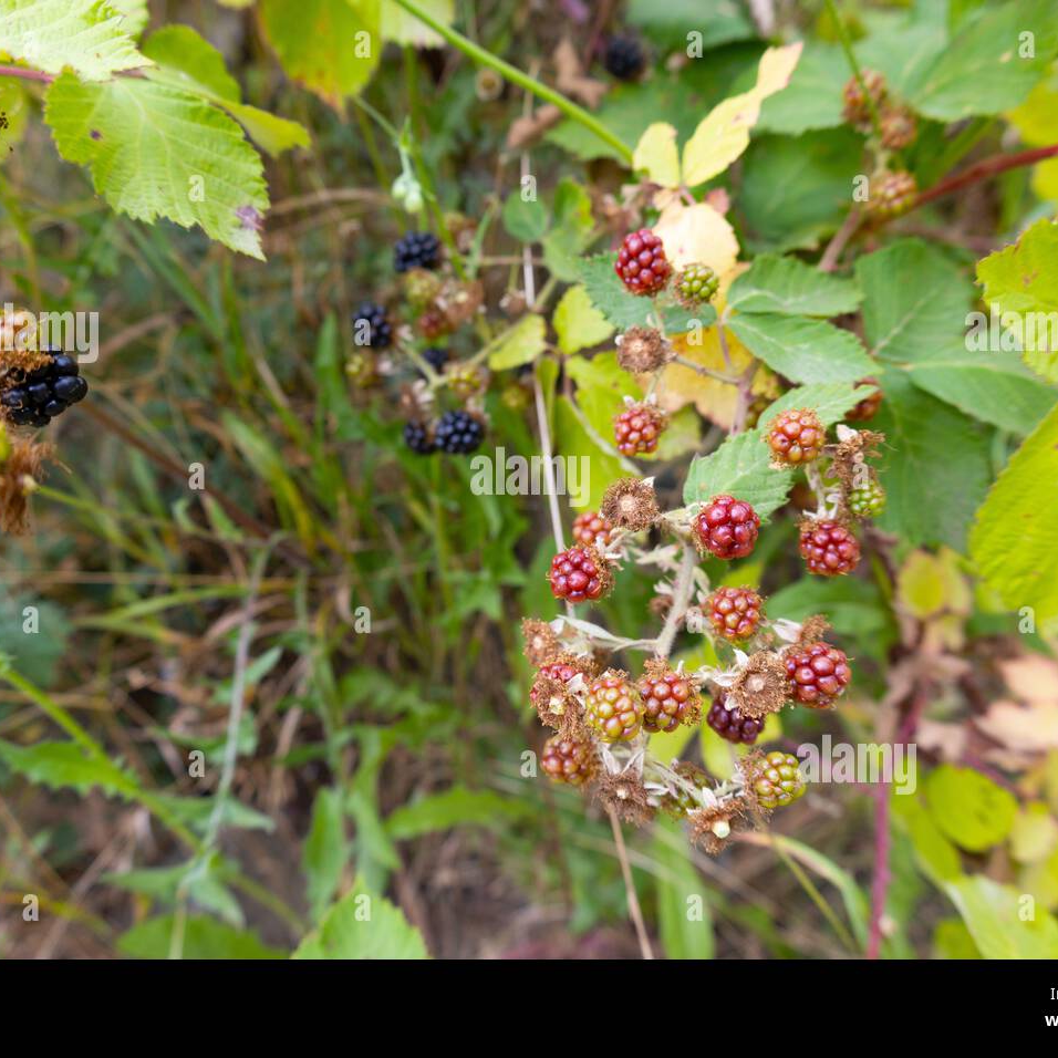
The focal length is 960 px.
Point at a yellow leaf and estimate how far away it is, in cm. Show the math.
Pixel: (736, 120)
Edges: (686, 185), (797, 43)
Apparent size = √((797 - 686)² + (185 - 43)²) = 180 px
Physical size ≈ 4.1 cm
Depth = focal length × physical size / apparent size = 960 × 4.1 / 180 = 21.9 cm
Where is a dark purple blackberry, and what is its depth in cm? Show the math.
Pixel: (41, 391)
Edges: (3, 407), (79, 373)
Apparent size = √((79 - 3)² + (407 - 373)²) = 83 px
Physical size ≈ 1.6 cm
Depth = focal length × physical size / apparent size = 960 × 1.6 / 83 = 18.5 cm
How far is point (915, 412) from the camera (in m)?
0.235
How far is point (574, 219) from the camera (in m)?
0.249
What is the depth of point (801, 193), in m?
0.262
